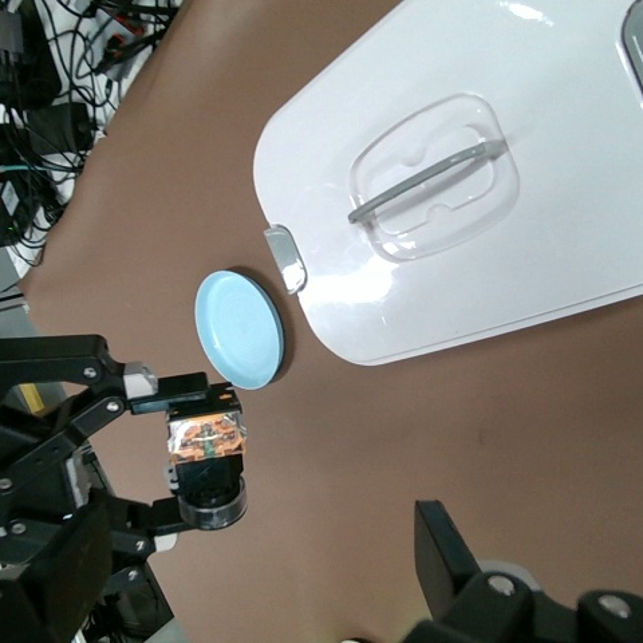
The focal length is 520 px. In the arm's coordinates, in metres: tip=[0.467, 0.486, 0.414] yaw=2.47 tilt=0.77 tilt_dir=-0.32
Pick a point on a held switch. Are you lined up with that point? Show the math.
Held switch: pixel (206, 446)
Where the gripper would land if it went straight down: (541, 308)
Error right in the picture ≈ -0.075 m
Error up in the picture ≈ -0.028 m
Picture right, in the arm's axes = (cos(yaw), sin(yaw)) = (cos(2.47), sin(2.47)) = (-0.783, 0.622)
Picture up, in the arm's axes = (-sin(yaw), cos(yaw)) = (-0.622, -0.783)
Move = error right · picture right + error up · picture up = -0.075 · (-0.783, 0.622) + (-0.028) · (-0.622, -0.783) = (0.076, -0.025) m
New position = tip + move = (0.467, 0.486) + (0.076, -0.025) = (0.543, 0.461) m
Distance to move = √(0.076² + (-0.025)²) = 0.080 m
Lined up (within 0.02 m)? 0.080 ≥ 0.02, so no
